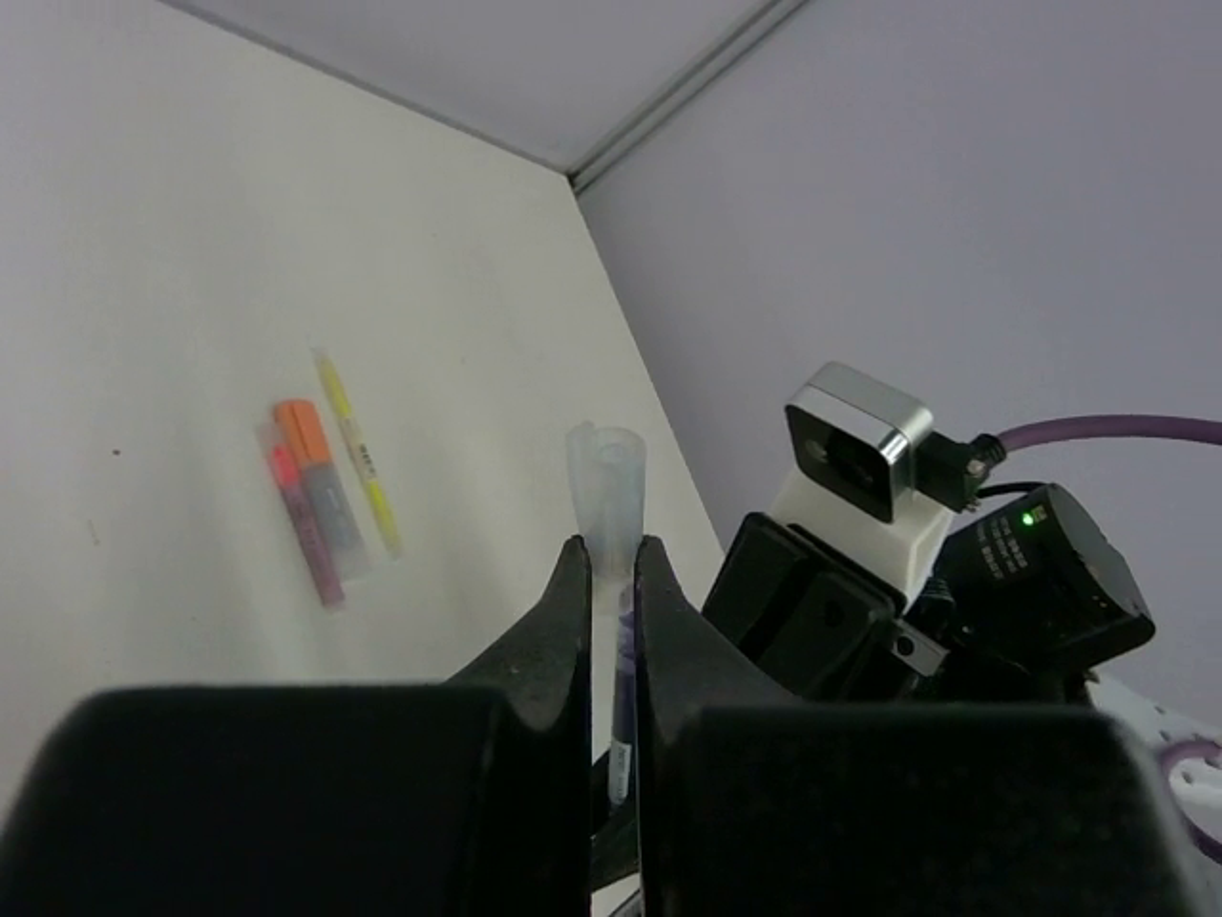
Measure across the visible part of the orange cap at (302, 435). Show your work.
Actual span ≈ 4.1 cm
Edges: (291, 400), (312, 464)
Span in pixels = √((312 − 291)² + (464 − 400)²) = 67 px
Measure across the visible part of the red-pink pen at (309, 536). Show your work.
Actual span ≈ 11.9 cm
Edges: (267, 424), (335, 605)
Span in pixels = √((335 − 267)² + (605 − 424)²) = 193 px
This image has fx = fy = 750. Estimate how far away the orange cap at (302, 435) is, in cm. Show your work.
Depth = focal length × actual span / span in pixels = 750 × 4.1 / 67 = 45.9 cm
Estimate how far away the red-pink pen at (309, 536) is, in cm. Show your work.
Depth = focal length × actual span / span in pixels = 750 × 11.9 / 193 = 46.2 cm
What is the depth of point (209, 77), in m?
0.54
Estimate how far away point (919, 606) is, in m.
0.28
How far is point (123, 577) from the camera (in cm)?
35.7
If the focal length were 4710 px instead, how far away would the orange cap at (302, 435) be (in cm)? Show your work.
Depth = focal length × actual span / span in pixels = 4710 × 4.1 / 67 = 288.2 cm
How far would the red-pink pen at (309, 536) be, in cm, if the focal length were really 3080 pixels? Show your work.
Depth = focal length × actual span / span in pixels = 3080 × 11.9 / 193 = 189.9 cm
